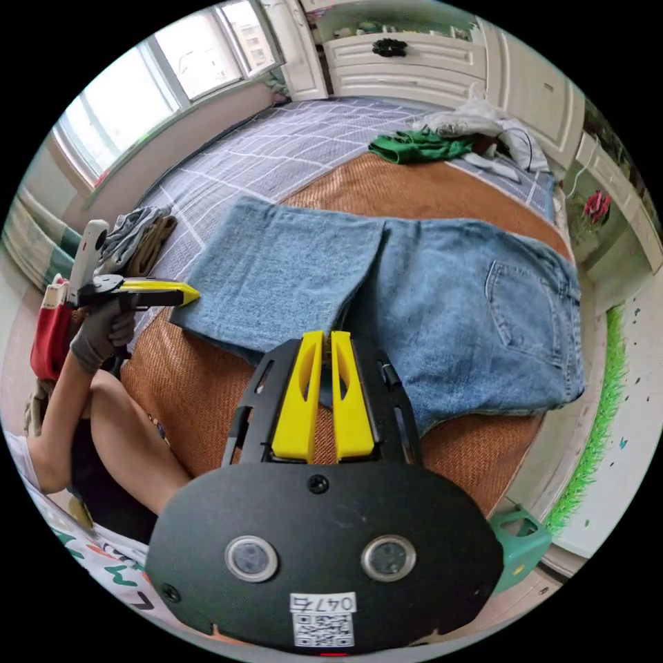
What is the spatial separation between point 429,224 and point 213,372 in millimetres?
441

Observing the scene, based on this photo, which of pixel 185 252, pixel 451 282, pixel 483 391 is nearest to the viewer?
pixel 483 391

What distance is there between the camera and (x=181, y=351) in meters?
0.29

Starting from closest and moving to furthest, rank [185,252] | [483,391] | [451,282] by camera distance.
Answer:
[483,391], [451,282], [185,252]

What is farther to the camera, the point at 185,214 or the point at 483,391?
the point at 185,214

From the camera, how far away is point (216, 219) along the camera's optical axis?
1.373 ft

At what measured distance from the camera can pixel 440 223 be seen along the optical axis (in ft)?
0.90

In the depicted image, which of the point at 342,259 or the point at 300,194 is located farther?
the point at 300,194

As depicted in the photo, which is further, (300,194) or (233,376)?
(300,194)

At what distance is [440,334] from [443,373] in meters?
0.05

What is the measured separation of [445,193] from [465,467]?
534mm

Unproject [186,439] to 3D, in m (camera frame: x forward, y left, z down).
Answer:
(0.241, 0.248, 0.171)

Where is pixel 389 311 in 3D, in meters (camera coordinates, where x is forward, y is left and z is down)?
(0.247, -0.072, -0.034)

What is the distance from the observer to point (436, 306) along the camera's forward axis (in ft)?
0.78

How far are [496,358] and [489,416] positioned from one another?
0.08m

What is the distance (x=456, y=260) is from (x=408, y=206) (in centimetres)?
17.3

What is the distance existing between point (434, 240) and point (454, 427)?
0.28 m

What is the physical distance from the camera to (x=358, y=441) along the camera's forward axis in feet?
0.21

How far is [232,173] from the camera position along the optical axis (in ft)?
1.76

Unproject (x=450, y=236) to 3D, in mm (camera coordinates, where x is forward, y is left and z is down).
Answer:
(266, -195, -168)

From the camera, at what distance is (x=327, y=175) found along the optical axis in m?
0.41

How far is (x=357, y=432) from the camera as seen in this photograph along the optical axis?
0.215 ft

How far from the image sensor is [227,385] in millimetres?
258
